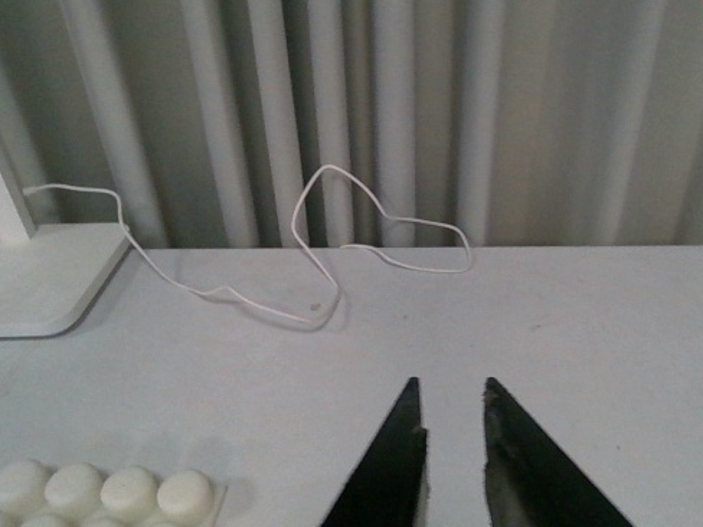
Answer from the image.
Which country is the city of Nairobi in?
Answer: Nairobi is in Kenya.
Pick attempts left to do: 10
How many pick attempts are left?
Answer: There are 10 pick attempts left.
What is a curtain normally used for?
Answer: A curtain is normally used to block light or give privacy.
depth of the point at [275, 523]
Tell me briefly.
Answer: About 313 mm from the camera.
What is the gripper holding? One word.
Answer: Nothing
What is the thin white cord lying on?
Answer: The thin white cord is lying on the white table.
